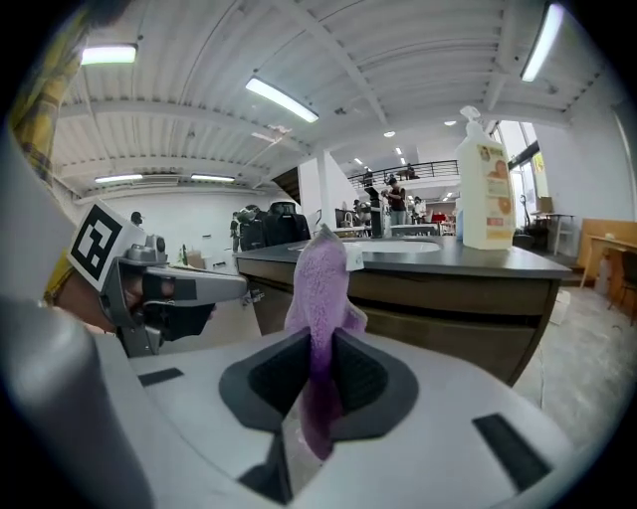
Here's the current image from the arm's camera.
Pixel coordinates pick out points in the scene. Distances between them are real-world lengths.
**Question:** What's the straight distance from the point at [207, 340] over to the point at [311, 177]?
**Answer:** 4.23 m

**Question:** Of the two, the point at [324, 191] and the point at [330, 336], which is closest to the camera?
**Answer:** the point at [330, 336]

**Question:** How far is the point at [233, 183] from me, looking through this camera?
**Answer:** 4.55 m

